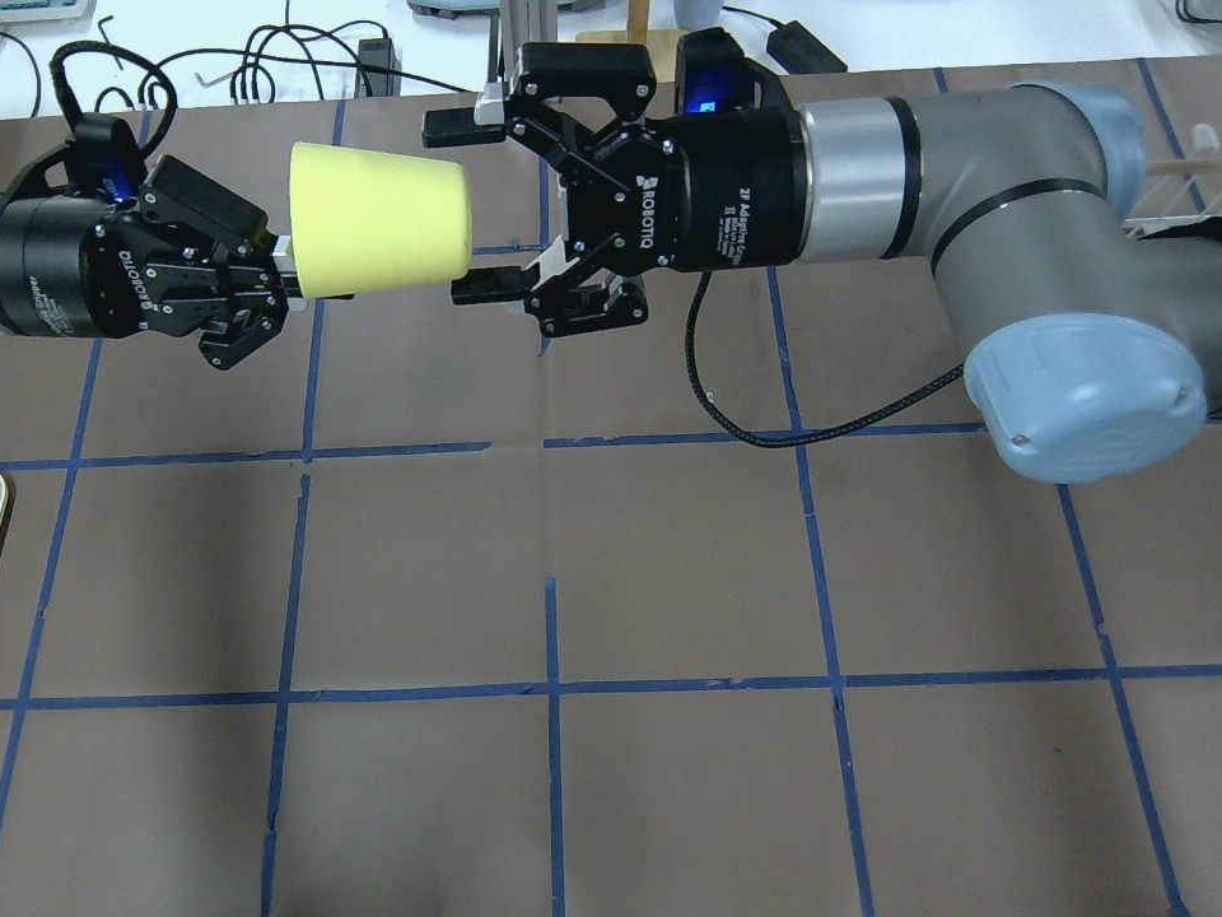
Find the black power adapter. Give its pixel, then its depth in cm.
(791, 45), 116.3 cm
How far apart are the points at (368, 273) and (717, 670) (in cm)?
50.9
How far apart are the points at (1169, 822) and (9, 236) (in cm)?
91.7
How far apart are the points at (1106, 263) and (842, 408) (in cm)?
53.8
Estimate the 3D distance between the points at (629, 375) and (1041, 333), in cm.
57.3
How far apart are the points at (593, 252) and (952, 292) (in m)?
0.165
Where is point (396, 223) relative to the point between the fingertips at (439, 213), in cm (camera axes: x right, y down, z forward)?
-1.9, 0.9, -1.4
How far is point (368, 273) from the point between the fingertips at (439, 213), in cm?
4.6
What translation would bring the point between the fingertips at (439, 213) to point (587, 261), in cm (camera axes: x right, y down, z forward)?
7.3, 2.3, 0.3
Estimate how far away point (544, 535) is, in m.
0.841
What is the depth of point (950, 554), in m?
0.815
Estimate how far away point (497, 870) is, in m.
0.723
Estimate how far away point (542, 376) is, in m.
0.916
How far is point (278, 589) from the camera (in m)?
0.835
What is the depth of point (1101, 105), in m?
0.395
